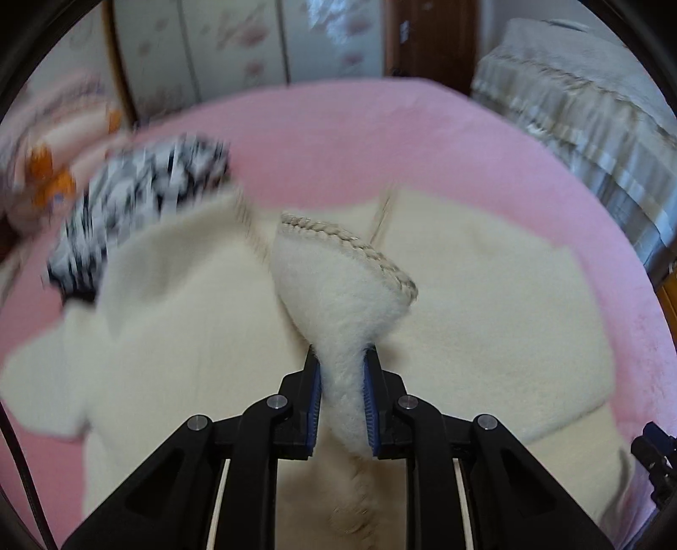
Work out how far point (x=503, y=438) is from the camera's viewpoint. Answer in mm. approximately 54 mm
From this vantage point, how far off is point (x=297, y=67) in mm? approximately 1338 mm
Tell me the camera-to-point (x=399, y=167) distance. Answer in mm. approximately 350 mm
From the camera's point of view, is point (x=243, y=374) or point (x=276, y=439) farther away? point (x=243, y=374)
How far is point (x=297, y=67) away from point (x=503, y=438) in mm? approximately 2075 mm
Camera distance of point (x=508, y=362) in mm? approximately 168 mm
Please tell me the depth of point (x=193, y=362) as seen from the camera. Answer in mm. approximately 180 mm
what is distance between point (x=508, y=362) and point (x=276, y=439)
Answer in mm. approximately 185 mm
